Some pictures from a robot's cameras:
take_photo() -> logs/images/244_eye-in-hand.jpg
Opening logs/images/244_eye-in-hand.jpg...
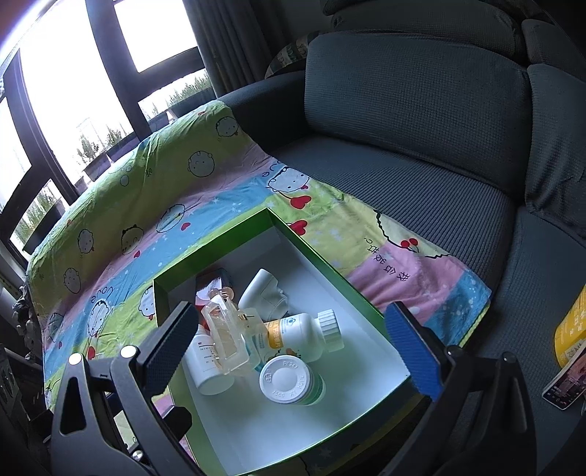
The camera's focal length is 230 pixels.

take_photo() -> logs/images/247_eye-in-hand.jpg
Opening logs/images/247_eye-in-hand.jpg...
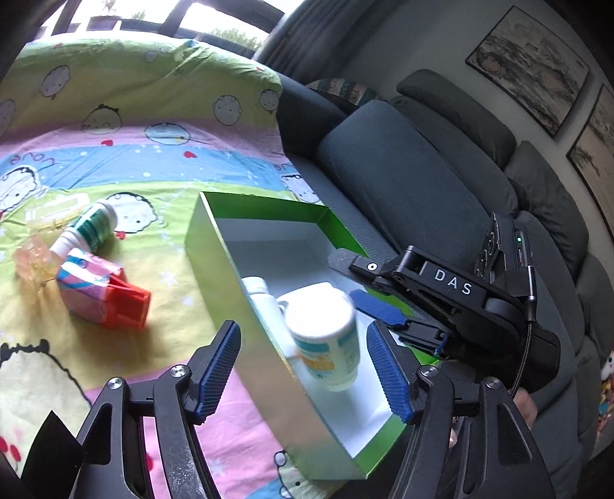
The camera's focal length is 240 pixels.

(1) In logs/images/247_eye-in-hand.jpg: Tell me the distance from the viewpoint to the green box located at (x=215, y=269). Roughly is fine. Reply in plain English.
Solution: Its depth is about 19cm.
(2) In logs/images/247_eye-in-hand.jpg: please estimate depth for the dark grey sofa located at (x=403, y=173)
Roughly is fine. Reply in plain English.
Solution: Close to 64cm.
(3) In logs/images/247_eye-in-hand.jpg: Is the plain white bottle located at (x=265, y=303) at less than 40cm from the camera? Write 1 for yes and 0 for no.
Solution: 1
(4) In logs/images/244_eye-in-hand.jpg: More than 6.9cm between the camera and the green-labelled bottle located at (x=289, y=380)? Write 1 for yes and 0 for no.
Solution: 1
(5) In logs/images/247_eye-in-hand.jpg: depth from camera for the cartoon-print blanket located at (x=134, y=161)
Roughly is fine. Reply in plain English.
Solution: It's roughly 27cm from the lens.
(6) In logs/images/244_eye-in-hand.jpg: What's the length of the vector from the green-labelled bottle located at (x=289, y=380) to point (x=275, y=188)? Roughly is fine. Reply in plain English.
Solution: I get 41cm.
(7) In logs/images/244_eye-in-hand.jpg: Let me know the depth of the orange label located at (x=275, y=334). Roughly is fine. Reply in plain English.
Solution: Somewhere near 20cm.
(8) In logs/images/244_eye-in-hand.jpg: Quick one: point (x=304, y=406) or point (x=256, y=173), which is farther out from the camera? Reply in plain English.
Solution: It would be point (x=256, y=173).
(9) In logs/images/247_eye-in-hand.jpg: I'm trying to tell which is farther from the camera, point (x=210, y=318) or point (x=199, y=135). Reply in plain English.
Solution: The farther one is point (x=199, y=135).
